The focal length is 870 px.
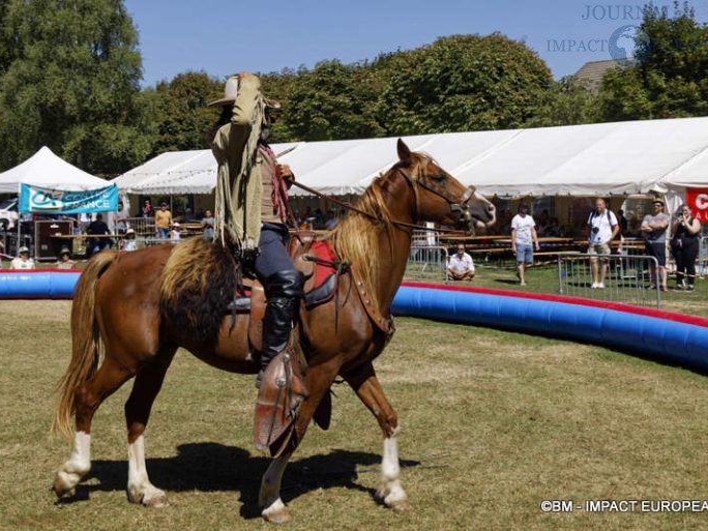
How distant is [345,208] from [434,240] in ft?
64.1

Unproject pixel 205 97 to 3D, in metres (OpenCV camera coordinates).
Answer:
(-12.52, -14.13, 73.15)

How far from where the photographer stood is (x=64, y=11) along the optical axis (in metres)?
50.7

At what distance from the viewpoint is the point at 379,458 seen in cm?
728

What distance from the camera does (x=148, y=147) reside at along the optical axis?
5356cm

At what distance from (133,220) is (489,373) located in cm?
3106

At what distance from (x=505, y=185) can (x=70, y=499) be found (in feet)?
66.7

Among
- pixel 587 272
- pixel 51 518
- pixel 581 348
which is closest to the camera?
pixel 51 518

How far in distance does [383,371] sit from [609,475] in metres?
4.40

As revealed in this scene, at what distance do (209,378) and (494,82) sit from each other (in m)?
42.5

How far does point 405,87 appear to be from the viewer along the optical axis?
5273 cm

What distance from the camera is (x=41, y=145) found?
5254cm

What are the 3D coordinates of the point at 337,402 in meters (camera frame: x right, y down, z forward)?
(-0.17, 1.45, 9.20)

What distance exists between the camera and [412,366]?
1110cm

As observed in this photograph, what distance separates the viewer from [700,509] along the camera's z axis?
19.6 feet

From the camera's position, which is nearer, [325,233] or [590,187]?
[325,233]

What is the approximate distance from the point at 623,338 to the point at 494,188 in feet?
46.0

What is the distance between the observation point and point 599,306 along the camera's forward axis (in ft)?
41.0

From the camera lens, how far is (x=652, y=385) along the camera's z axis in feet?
32.4

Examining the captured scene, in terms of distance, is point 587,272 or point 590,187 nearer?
point 587,272

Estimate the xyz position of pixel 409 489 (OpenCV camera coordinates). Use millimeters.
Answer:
(409, 1654, 6443)

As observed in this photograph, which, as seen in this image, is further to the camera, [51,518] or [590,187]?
[590,187]

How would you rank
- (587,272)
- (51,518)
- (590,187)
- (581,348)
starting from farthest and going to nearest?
1. (590,187)
2. (587,272)
3. (581,348)
4. (51,518)
